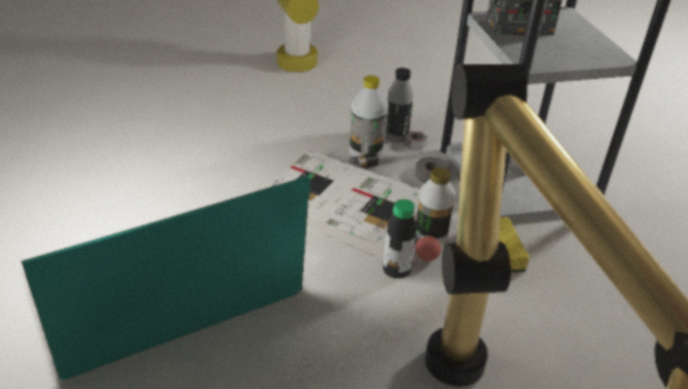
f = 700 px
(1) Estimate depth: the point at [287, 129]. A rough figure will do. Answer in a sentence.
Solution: Its depth is about 140 centimeters.
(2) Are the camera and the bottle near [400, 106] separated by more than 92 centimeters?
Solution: Yep.
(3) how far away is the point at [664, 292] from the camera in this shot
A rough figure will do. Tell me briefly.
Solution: 68 centimeters, roughly.
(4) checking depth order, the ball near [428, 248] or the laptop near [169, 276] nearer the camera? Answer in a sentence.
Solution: I'd say the laptop.
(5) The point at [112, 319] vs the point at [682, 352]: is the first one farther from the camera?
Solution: Yep.
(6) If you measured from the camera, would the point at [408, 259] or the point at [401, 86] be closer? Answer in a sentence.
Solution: The point at [408, 259] is closest.
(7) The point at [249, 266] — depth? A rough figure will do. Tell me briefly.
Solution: 94 centimeters, roughly.
